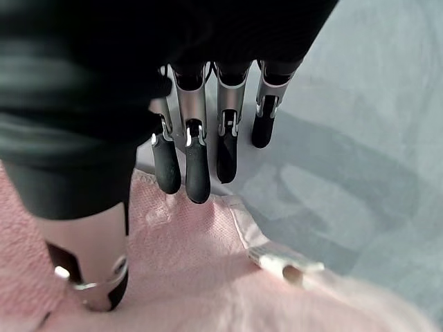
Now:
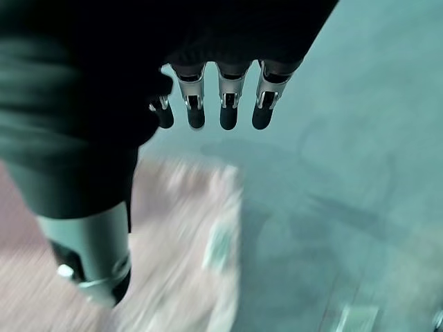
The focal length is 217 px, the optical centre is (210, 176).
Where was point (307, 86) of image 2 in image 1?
[381, 78]
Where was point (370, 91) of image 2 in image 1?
out of view
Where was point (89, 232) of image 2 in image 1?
on the gripper
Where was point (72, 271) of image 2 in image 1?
on the gripper
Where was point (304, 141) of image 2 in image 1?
[364, 155]
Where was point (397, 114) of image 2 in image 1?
out of view
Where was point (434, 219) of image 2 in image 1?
out of view
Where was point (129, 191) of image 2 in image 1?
on the gripper
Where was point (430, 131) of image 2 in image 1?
out of view
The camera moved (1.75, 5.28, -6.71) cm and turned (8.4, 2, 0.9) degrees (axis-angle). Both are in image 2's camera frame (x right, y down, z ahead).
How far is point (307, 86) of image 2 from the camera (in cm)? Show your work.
In image 1: (381, 78)
Lens distortion: small
Corrected for the turn = (381, 78) rotated by (-8.4, -2, -0.9) degrees = (359, 114)
Parallax in x = 359 - 307 = 52 px
Pixels from centre = 359 - 210 = 149 px
Depth = (focal length · move right - pixels from centre · move ahead) / parallax = (217 · 1.75 - 149 · (-6.71)) / 52 = (379.75 - (-999.79)) / 52 = 1379.54 / 52 = 26.5 cm
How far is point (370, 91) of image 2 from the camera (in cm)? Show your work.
In image 1: out of view, so can't triangulate
Estimated depth ≈ 29.2 cm
